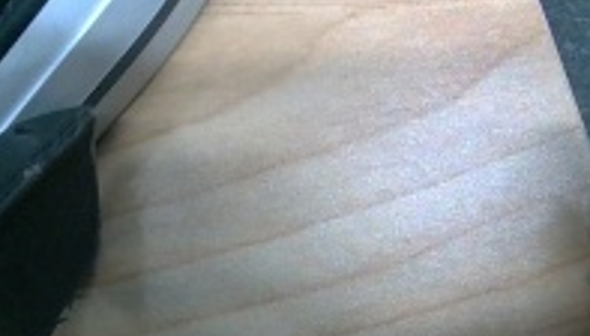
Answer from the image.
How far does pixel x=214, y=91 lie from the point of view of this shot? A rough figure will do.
11 centimetres
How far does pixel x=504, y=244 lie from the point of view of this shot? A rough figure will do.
10 centimetres
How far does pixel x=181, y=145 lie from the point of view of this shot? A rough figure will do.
11 centimetres
